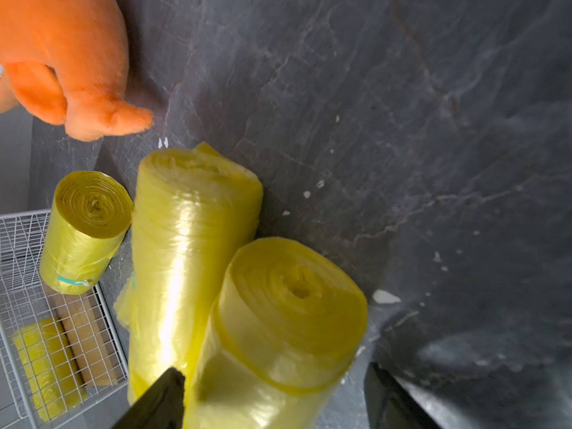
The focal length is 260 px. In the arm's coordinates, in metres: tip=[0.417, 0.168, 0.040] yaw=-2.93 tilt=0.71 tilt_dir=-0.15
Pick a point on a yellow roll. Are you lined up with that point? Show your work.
Yellow roll: at (91, 209)
Spot straight below the gripper: (281, 379)
Error right in the picture ≈ -0.170 m
Error up in the picture ≈ 0.041 m
Picture right, in the arm's axes = (cos(yaw), sin(yaw)) = (cos(-2.93), sin(-2.93)) = (-0.978, -0.210)
Picture up, in the arm's axes = (-sin(yaw), cos(yaw)) = (0.210, -0.978)
Move = error right · picture right + error up · picture up = -0.170 · (-0.978, -0.210) + 0.041 · (0.210, -0.978) = (0.175, -0.004) m
Target = tip + move = (0.417, 0.168) + (0.175, -0.004) = (0.592, 0.164) m
Length of the move = √(0.175² + (-0.004)²) = 0.175 m
Lined up (within 0.02 m)? 0.175 ≥ 0.02, so no
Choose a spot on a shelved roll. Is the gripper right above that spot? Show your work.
Shelved roll: at (198, 204)
Spot straight below the gripper: (281, 379)
Error right in the picture ≈ -0.026 m
Error up in the picture ≈ 0.059 m
Picture right, in the arm's axes = (cos(yaw), sin(yaw)) = (cos(-2.93), sin(-2.93)) = (-0.978, -0.210)
Picture up, in the arm's axes = (-sin(yaw), cos(yaw)) = (0.210, -0.978)
Move = error right · picture right + error up · picture up = -0.026 · (-0.978, -0.210) + 0.059 · (0.210, -0.978) = (0.038, -0.052) m
Target = tip + move = (0.417, 0.168) + (0.038, -0.052) = (0.455, 0.116) m
Length of the move = √(0.038² + (-0.052)²) = 0.064 m
Lined up (within 0.02 m)? 0.064 ≥ 0.02, so no
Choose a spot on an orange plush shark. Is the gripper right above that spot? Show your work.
Orange plush shark: at (34, 51)
Spot straight below the gripper: (281, 379)
Error right in the picture ≈ -0.164 m
Error up in the picture ≈ 0.128 m
Picture right, in the arm's axes = (cos(yaw), sin(yaw)) = (cos(-2.93), sin(-2.93)) = (-0.978, -0.210)
Picture up, in the arm's axes = (-sin(yaw), cos(yaw)) = (0.210, -0.978)
Move = error right · picture right + error up · picture up = -0.164 · (-0.978, -0.210) + 0.128 · (0.210, -0.978) = (0.187, -0.091) m
Target = tip + move = (0.417, 0.168) + (0.187, -0.091) = (0.604, 0.077) m
Length of the move = √(0.187² + (-0.091)²) = 0.208 m
Lined up (within 0.02 m)? 0.208 ≥ 0.02, so no
